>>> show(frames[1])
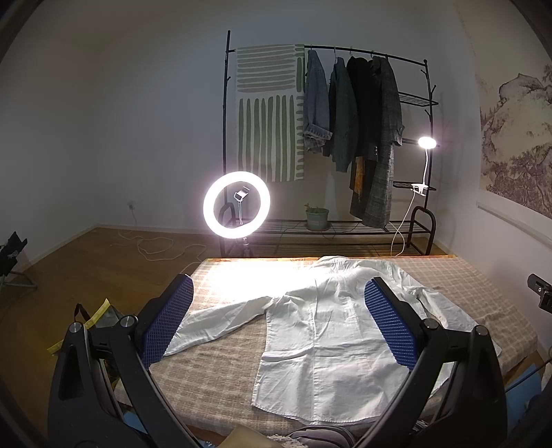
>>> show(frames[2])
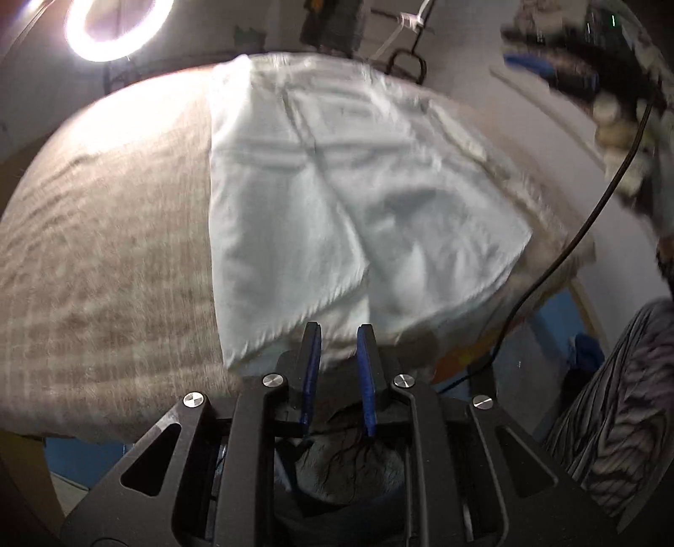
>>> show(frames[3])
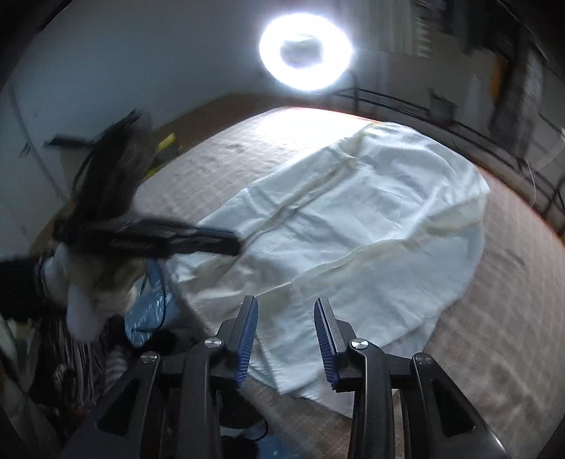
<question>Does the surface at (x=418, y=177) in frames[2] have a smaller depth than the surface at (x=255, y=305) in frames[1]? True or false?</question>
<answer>true</answer>
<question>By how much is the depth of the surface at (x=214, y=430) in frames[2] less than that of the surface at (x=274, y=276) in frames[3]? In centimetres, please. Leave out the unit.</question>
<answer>19.8</answer>
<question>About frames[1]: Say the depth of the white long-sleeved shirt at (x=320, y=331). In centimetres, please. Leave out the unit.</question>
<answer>43.7</answer>
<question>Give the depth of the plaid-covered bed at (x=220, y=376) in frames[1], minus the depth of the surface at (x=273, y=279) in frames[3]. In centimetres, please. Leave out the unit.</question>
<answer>7.2</answer>
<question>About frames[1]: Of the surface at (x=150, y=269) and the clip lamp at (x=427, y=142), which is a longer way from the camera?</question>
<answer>surface at (x=150, y=269)</answer>
